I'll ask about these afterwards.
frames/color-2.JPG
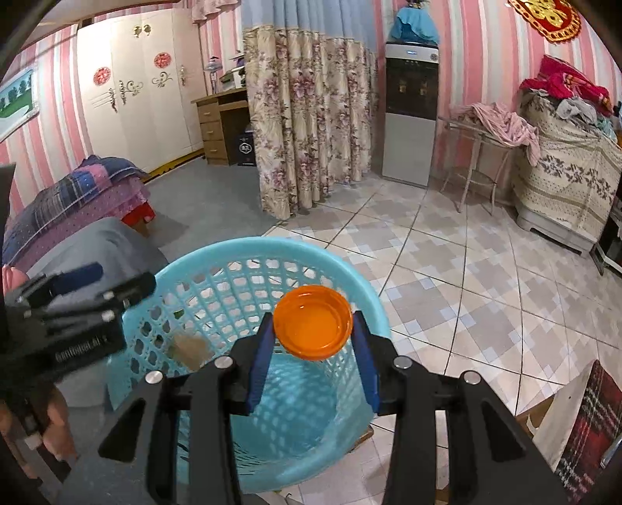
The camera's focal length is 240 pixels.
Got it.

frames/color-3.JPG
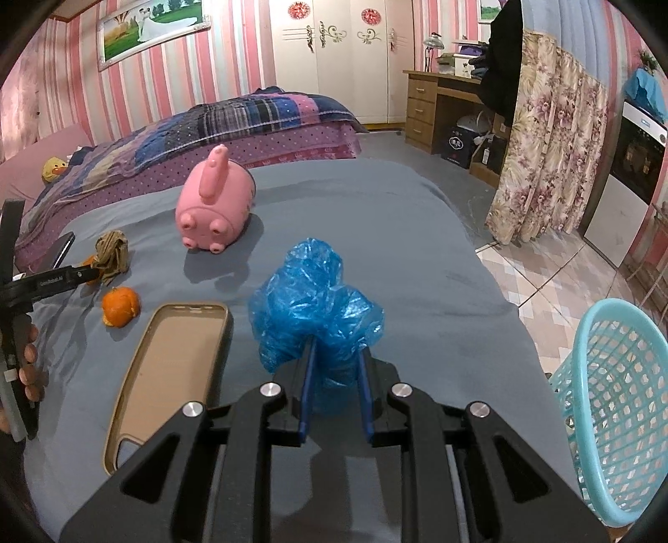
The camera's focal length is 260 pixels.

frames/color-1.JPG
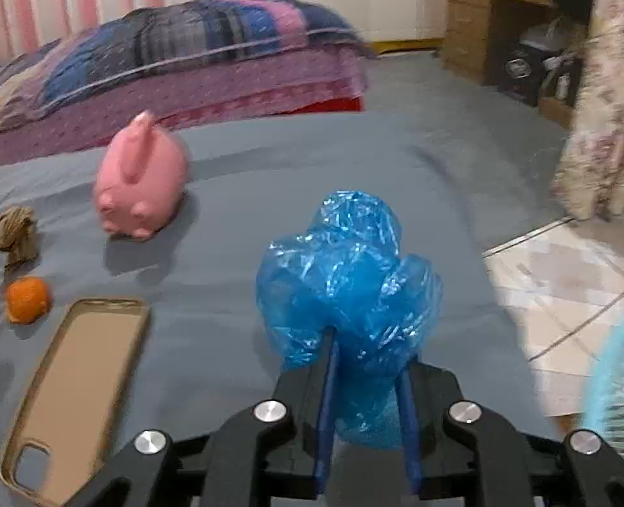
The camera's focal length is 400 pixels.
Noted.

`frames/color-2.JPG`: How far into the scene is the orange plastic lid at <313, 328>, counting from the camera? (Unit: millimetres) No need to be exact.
Roughly 117 millimeters
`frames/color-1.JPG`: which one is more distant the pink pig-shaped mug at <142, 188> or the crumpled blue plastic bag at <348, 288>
The pink pig-shaped mug
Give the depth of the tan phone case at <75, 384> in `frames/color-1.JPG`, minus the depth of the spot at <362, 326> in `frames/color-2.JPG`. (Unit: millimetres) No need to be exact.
102 millimeters
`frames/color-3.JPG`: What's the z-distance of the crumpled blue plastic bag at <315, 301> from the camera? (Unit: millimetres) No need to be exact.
Roughly 107 millimeters
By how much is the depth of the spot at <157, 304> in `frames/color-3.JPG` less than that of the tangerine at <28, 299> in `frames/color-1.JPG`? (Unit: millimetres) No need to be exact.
55 millimeters
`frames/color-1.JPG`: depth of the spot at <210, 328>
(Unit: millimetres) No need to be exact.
Roughly 234 millimeters
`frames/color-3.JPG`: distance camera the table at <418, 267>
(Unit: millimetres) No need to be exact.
Roughly 204 millimeters
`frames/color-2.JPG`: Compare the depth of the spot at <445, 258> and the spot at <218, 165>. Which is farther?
The spot at <218, 165>
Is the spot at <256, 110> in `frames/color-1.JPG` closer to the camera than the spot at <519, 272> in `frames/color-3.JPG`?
Nope
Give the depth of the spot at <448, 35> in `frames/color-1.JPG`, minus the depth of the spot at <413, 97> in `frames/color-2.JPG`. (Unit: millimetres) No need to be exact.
884 millimeters
